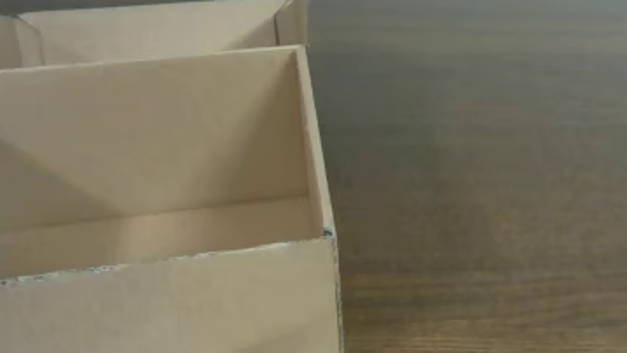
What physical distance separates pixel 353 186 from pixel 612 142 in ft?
0.60

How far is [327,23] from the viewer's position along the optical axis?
530 millimetres

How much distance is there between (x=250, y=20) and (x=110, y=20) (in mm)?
94

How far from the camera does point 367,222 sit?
0.33m

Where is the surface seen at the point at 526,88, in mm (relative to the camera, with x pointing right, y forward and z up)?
(166, 427, 69)

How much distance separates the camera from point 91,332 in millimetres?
204

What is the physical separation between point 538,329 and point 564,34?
12.77 inches

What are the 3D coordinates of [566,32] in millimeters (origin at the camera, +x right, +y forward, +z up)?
(229, 492, 131)

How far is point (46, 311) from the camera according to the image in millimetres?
196

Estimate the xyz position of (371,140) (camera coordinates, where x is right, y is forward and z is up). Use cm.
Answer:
(4.1, 39.0, 2.5)

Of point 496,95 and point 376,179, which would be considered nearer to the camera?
point 376,179

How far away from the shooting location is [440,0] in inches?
21.78

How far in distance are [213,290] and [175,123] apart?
138 mm

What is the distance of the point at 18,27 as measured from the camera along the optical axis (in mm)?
403

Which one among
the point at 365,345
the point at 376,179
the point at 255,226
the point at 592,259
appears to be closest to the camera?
the point at 365,345

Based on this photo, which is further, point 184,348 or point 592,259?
point 592,259

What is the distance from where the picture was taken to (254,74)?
11.62 inches

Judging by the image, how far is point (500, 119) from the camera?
0.40 metres

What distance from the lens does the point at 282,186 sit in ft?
1.13

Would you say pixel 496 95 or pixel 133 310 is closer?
pixel 133 310

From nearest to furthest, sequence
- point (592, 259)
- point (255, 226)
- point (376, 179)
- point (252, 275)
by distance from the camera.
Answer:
point (252, 275), point (592, 259), point (255, 226), point (376, 179)

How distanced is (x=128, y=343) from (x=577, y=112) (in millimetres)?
338

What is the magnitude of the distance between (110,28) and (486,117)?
10.63 inches
